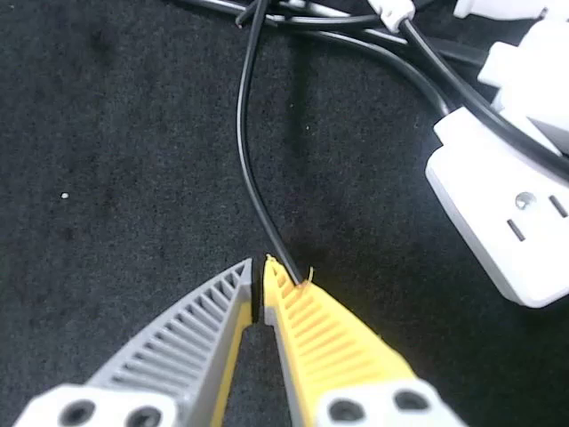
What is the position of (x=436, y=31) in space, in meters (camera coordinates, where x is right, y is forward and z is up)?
(0.053, 0.134, 0.058)

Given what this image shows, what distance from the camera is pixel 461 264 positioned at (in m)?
0.128

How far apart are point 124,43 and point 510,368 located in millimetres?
170

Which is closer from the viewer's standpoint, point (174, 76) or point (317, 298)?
point (317, 298)

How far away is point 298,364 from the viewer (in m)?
0.086

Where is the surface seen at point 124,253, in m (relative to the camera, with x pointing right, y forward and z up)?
(-0.053, 0.144, -0.016)

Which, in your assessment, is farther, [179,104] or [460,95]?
[179,104]

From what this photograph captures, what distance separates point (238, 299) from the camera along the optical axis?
0.355 ft

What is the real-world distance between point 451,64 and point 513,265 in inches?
2.63

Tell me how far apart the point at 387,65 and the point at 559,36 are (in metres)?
0.048

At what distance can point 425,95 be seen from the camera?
0.436 ft

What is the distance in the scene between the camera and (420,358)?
0.128 m

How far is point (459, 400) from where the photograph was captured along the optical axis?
0.125 m

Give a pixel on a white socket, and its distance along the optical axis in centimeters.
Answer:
(497, 221), 11.0 centimeters

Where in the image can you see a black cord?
[244, 151]

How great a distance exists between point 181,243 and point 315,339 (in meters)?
0.066

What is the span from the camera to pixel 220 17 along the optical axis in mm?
144

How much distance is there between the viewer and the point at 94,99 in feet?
0.491
